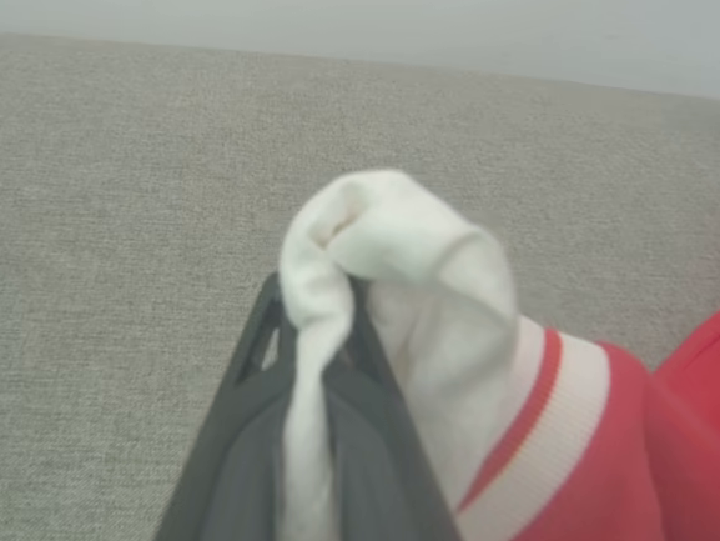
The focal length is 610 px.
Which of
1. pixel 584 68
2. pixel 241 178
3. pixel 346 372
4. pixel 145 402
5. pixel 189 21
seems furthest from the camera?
pixel 584 68

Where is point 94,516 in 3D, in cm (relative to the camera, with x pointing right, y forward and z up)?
(-7.6, 17.4, -7.0)

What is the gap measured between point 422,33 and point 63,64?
0.360 m

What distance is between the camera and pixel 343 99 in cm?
37.9

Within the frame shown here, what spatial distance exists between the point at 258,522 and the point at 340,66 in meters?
0.397

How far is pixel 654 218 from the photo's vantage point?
31.8 cm

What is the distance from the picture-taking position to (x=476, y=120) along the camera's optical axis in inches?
14.86

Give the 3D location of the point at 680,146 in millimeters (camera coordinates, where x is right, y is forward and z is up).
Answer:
(203, 391, 79)

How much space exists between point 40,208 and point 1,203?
1.7cm

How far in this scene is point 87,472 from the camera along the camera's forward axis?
181 millimetres

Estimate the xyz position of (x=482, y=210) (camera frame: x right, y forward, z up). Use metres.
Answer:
(0.059, 0.299, 0.030)

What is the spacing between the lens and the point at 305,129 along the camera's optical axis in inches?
13.29

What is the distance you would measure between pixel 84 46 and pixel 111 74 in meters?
0.062

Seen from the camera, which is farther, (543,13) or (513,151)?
(543,13)

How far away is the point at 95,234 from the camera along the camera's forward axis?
25.1cm

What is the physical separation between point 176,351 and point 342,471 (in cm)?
16.0

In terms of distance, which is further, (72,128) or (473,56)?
(473,56)

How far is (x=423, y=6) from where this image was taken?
0.590 meters

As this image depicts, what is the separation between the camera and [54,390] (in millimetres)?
197

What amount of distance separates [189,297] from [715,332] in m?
0.210

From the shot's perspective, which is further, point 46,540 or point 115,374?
point 115,374

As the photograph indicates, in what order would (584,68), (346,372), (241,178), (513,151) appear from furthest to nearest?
(584,68)
(513,151)
(241,178)
(346,372)

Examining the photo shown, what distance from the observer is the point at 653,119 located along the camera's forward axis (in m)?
0.419
